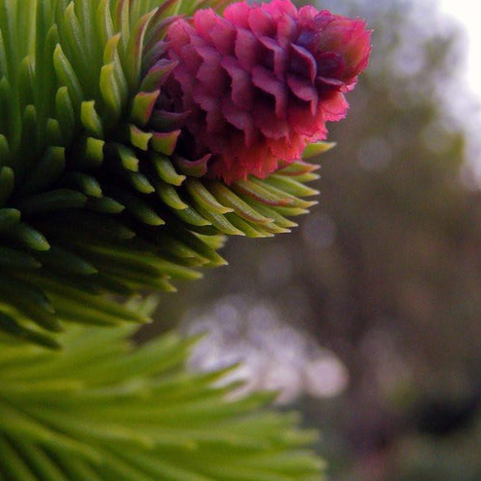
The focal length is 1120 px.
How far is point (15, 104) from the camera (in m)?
0.137
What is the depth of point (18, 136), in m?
0.137
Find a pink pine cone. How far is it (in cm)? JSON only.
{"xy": [260, 83], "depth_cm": 12.3}
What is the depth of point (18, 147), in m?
0.137
